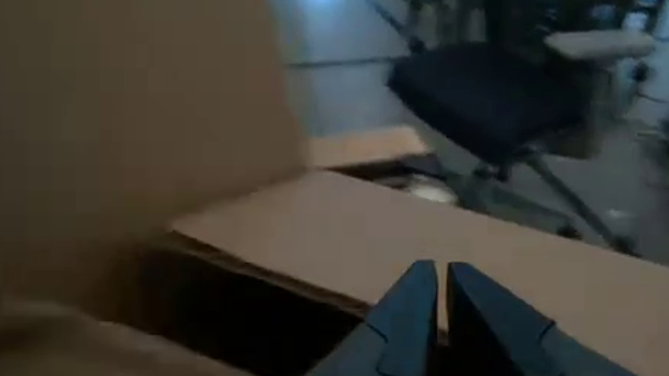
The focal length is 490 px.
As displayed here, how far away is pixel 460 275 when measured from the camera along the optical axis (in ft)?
0.301

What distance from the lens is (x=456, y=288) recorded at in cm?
8.8

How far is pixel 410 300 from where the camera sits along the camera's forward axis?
80 millimetres

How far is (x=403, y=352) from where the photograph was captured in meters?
0.063

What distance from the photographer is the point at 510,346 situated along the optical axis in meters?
0.063

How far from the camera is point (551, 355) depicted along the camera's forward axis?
2.39 inches

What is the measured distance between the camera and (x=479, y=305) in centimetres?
7.7

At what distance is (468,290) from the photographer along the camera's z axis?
0.083 m

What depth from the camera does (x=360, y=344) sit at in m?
0.065
